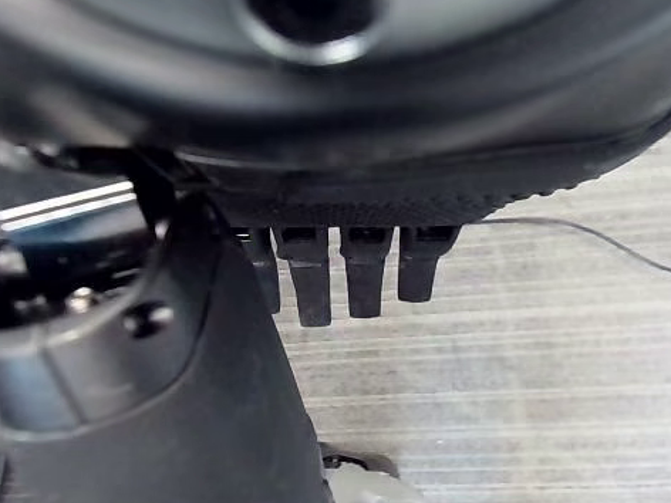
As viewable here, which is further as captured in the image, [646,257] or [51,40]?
[646,257]

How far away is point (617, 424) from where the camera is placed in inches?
21.63

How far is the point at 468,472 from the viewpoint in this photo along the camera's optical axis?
0.561 meters

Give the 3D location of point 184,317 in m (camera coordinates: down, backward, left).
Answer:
(0.009, -0.059, 0.021)

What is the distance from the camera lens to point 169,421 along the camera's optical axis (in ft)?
0.203

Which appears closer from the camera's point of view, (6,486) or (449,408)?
(449,408)

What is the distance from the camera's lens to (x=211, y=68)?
50 mm

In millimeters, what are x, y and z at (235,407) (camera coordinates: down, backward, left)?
(25, -70, 16)

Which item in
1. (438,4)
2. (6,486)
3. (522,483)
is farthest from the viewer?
(6,486)

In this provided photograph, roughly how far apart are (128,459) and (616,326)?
662mm

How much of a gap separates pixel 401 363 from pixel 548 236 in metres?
0.281

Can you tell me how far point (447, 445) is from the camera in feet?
1.875

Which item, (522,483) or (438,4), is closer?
(438,4)

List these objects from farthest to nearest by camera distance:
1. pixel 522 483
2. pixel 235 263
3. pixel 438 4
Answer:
1. pixel 522 483
2. pixel 235 263
3. pixel 438 4

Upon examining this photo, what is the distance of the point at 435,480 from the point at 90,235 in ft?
2.013

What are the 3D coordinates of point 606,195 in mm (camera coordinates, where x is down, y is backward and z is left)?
(-82, -625, -397)

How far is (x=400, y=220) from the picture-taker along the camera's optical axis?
0.287 feet

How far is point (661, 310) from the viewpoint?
57.5 centimetres

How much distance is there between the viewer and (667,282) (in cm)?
58.3

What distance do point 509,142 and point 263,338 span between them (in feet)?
0.171

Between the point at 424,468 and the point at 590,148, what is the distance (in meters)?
0.595

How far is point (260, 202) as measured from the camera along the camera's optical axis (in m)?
0.074

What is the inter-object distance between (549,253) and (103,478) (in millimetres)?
647
